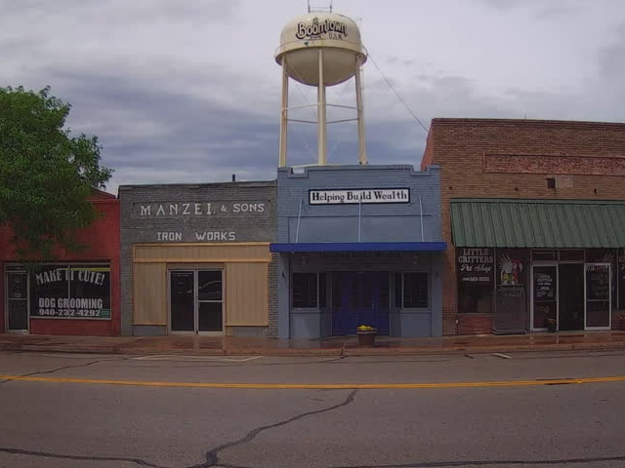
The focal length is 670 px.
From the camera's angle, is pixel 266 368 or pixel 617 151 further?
pixel 617 151

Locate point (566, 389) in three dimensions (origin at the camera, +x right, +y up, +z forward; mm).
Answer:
(3936, -2411, 10397)

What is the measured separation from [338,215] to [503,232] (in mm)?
4660

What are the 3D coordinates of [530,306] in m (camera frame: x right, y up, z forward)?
(6.35, -2.12, 19.52)

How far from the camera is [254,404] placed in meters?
9.55

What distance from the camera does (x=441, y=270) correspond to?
19176 mm

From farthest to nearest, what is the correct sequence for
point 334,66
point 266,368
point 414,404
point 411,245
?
point 334,66 > point 411,245 > point 266,368 > point 414,404

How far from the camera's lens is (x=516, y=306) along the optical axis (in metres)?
19.2

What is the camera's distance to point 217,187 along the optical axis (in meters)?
20.0

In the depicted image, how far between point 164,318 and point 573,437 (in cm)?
1466

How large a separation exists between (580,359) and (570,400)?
5.40m

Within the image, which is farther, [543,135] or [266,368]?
[543,135]

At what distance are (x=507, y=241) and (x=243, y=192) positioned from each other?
7695mm

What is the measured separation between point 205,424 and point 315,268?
11.3 m

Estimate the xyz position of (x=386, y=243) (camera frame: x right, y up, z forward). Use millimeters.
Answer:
(1963, -248, 17840)

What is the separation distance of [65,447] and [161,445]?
1051mm

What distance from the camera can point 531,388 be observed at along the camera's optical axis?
10539 mm

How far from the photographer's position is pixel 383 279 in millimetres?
19560

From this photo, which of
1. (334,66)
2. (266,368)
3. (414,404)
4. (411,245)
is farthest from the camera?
(334,66)

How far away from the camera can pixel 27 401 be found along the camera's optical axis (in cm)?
998

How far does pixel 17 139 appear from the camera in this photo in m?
17.8

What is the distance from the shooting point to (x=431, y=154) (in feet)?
66.3

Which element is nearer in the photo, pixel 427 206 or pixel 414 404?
pixel 414 404
